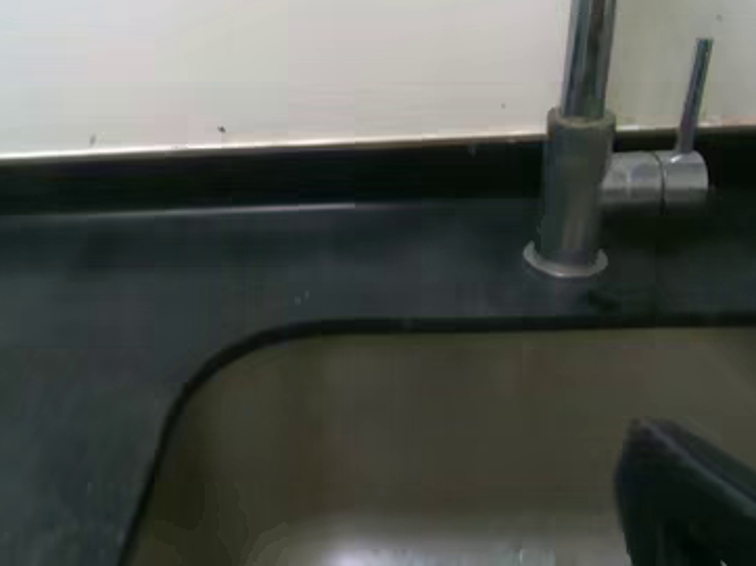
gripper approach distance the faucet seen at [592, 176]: 288 millimetres
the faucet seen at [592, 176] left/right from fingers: 172 millimetres right
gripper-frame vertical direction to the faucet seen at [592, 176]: down
